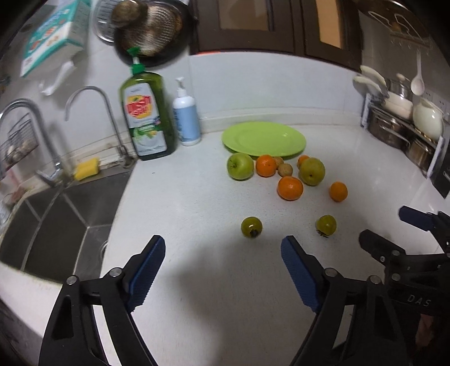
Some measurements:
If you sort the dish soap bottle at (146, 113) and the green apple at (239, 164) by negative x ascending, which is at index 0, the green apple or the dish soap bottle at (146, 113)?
The green apple.

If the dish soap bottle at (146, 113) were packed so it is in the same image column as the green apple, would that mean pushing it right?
Yes.

